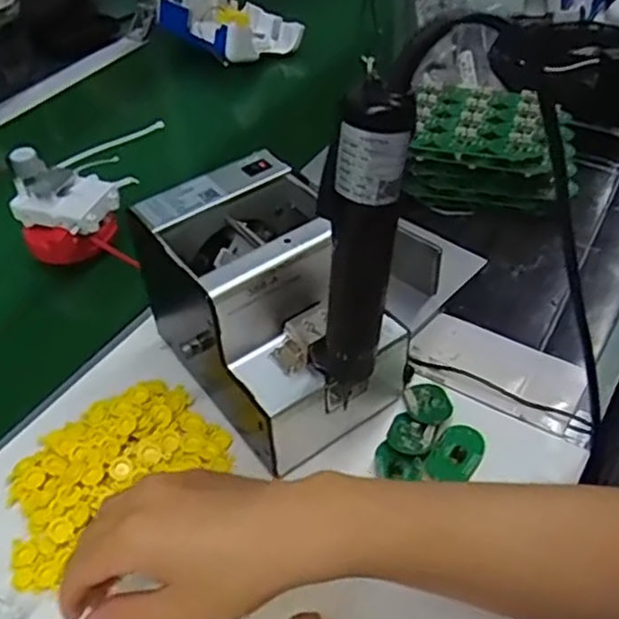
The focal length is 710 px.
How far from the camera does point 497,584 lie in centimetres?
38.8

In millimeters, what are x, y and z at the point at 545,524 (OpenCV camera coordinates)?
(129, 118, 388)

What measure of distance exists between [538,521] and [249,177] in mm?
315

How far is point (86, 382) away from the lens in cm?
59.1

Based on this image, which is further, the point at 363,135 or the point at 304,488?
the point at 304,488

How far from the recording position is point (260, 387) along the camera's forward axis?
18.94 inches

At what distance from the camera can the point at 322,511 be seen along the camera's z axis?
368 mm

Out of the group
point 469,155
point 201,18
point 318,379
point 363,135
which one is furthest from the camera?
point 201,18

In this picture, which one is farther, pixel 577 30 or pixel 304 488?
pixel 577 30

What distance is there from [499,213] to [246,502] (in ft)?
1.490

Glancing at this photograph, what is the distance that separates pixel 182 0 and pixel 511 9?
0.455 meters

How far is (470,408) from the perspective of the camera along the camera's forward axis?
0.561m

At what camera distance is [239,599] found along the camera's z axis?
0.362 metres

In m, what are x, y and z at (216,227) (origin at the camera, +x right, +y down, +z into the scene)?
(-0.070, -0.062, 0.529)

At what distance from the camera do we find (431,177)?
715 mm

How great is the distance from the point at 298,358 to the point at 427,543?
0.523 feet

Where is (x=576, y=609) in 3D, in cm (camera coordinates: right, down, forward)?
(14.9, 16.8, 39.7)

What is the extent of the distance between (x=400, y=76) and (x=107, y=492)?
34.2 cm

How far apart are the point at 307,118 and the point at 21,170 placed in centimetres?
49.6

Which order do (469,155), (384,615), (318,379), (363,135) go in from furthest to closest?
1. (469,155)
2. (318,379)
3. (384,615)
4. (363,135)

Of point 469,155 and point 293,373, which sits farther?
point 469,155

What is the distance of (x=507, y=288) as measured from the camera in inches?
25.42

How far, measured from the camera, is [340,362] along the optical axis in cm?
45.7
